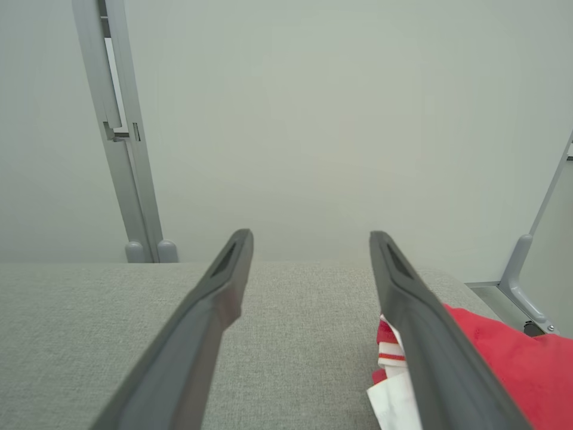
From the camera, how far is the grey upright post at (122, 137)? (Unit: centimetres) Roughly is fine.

Approximately 58 cm

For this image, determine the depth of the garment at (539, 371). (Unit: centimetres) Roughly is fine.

Approximately 18 cm

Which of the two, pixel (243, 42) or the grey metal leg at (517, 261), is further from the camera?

The grey metal leg at (517, 261)

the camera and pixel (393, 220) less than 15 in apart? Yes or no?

No

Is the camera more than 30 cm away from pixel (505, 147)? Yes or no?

Yes

